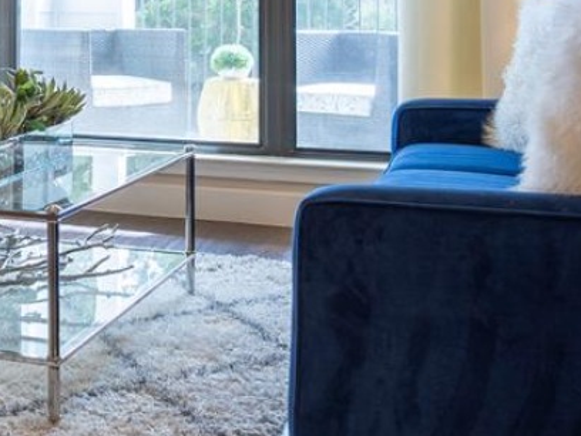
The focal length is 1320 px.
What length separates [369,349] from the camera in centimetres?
202

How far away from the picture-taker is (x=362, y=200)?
6.56 ft

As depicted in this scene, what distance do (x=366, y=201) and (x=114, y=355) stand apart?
127 cm

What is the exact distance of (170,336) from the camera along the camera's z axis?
10.9 feet

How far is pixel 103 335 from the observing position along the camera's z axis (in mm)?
3277

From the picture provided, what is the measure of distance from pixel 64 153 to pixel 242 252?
1280 mm

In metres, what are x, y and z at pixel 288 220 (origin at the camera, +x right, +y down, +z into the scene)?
(-0.02, 0.01, 5.22)

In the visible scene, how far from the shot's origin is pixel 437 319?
78.5 inches

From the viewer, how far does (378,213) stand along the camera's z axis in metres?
1.99

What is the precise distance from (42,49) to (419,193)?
3833mm

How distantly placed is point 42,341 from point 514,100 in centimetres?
137

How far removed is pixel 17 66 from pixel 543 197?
12.9 ft

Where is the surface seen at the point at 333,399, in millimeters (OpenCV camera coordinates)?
(53, 265, 2046)

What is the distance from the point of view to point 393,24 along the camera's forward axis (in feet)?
17.4

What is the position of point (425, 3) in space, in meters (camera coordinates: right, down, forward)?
(0.45, -0.77, 4.96)

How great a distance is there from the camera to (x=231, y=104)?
546 centimetres

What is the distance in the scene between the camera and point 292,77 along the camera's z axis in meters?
5.39
